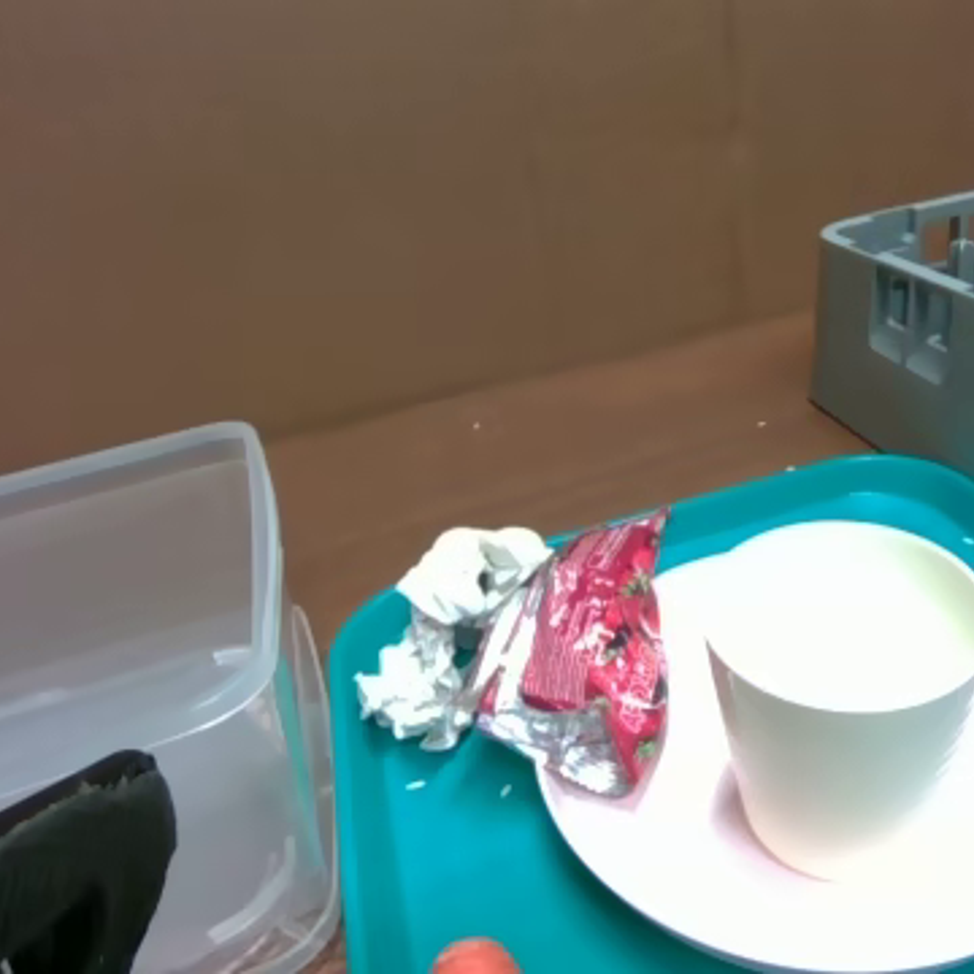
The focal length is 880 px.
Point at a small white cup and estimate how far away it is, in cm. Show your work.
Position in the image: (894, 607)
Edges: (775, 854), (883, 528)
Apparent size = √((883 - 775)² + (854 - 528)²) = 343 px
Actual size ≈ 10.0 cm
Distance = focal length · actual size / apparent size = 880 · 10.0 / 343 = 25.7 cm
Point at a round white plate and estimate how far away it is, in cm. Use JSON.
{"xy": [664, 842], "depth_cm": 27.4}
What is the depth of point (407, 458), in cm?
54.9
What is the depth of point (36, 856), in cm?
7.3
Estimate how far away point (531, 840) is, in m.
0.289
